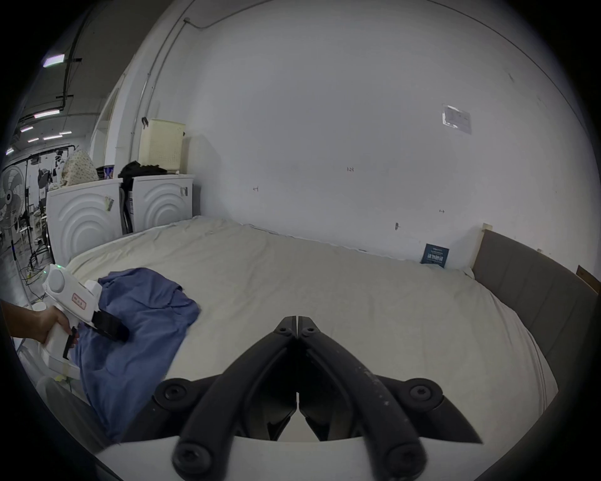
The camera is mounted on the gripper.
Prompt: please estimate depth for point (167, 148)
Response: 44.5 inches

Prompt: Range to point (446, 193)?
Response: 31.7 inches

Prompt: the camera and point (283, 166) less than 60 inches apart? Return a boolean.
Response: True

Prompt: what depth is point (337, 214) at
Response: 42.3 inches

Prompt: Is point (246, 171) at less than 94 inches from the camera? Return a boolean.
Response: True

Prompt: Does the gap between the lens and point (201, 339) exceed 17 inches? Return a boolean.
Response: False

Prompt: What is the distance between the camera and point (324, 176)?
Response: 41.2 inches

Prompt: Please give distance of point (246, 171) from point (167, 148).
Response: 32.2 inches

